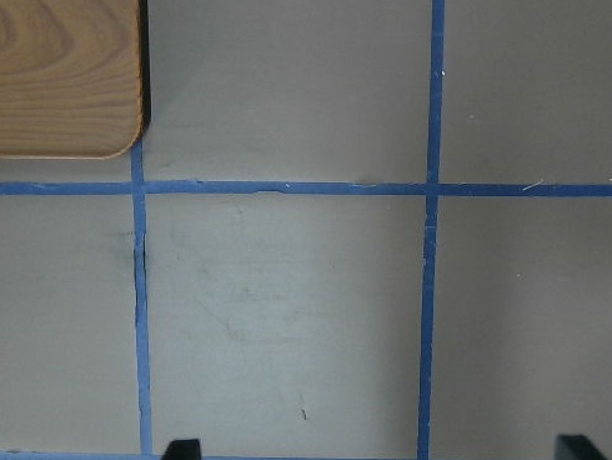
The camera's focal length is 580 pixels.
- What's the distance between the spot at pixel [291, 456] and the spot at pixel [491, 151]?
A) 0.311 m
B) 0.174 m
C) 0.098 m
- A
- Give me the range from the camera to the spot at pixel [491, 151].
A) 0.222 m
B) 0.321 m
C) 0.463 m
D) 0.154 m
- C
- Distance of the spot at pixel [537, 320] relative to the spot at pixel [181, 268]?
A) 0.088 m
B) 0.163 m
C) 0.302 m
- C
- Judging from the image, how far is the spot at pixel [201, 120] from the spot at pixel [33, 76]?
A) 0.014 m
B) 0.065 m
C) 0.030 m
D) 0.139 m
- D
- Find the depth of the spot at pixel [177, 210].
A) 0.185 m
B) 0.484 m
C) 0.299 m
D) 0.114 m
- B
- I want to know how far the spot at pixel [181, 268] is from the camera.
A) 0.054 m
B) 0.235 m
C) 0.113 m
D) 0.490 m
- D
